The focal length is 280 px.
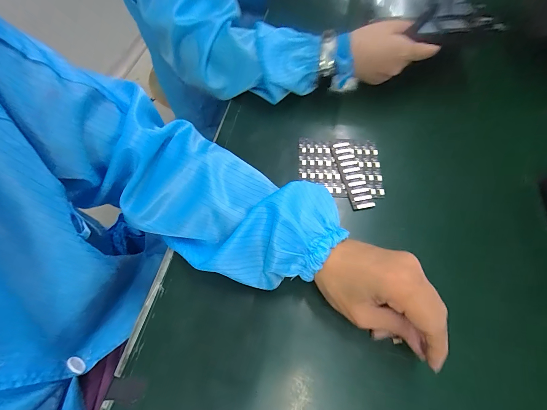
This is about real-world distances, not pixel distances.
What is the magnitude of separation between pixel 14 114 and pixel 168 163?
0.114m

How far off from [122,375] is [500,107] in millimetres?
876

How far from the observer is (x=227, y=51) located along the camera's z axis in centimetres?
37.3

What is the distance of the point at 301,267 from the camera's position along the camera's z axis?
0.240 meters

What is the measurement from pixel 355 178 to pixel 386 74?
16.0 cm

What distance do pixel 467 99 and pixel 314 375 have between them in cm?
70.5

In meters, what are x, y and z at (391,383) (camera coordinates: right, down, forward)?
(0.102, 0.155, 0.243)

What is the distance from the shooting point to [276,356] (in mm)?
251

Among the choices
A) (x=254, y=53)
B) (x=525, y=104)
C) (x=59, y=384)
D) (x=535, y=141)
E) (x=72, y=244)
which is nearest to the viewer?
(x=72, y=244)

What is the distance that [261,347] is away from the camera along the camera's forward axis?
0.836 feet

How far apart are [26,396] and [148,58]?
72.2 centimetres

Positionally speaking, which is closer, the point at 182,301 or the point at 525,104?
the point at 182,301

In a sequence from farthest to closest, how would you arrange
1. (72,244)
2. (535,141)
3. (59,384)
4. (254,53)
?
(535,141) > (254,53) > (59,384) > (72,244)

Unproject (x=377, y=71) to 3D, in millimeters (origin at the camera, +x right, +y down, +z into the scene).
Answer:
(141, -180, 379)

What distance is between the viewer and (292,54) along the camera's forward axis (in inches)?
13.92

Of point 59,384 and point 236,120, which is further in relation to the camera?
point 236,120

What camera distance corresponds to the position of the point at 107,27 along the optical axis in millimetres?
493

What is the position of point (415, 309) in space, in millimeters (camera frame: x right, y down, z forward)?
(97, 71, 192)

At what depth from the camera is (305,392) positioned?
23.9 centimetres

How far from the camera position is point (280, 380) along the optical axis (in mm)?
243

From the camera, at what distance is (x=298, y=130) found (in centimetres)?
39.1

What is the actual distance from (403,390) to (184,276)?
8.82 inches

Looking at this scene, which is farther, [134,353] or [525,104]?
[525,104]
